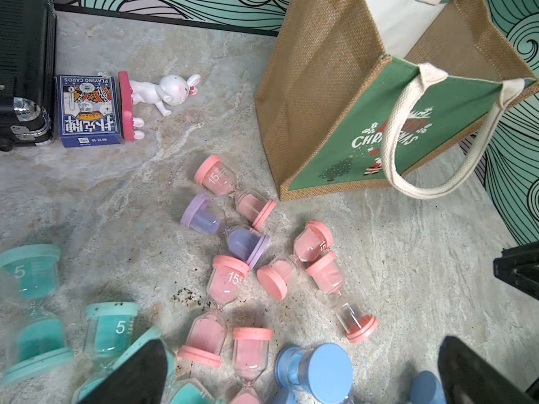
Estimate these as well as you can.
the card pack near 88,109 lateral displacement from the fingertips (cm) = 25.9 to the left
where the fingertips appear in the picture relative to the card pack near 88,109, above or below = below
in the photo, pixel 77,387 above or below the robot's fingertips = below
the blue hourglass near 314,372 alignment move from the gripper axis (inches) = 0.5 to the right and 6.1 down
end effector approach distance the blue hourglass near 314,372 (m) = 0.086
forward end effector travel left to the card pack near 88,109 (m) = 0.276
